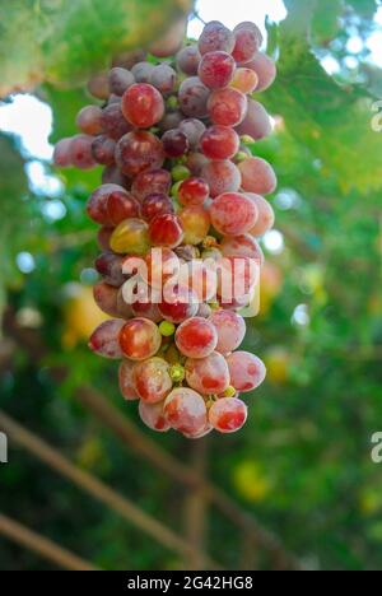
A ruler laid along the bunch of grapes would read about 0.180 meters.
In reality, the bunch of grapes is 0.086 meters wide.
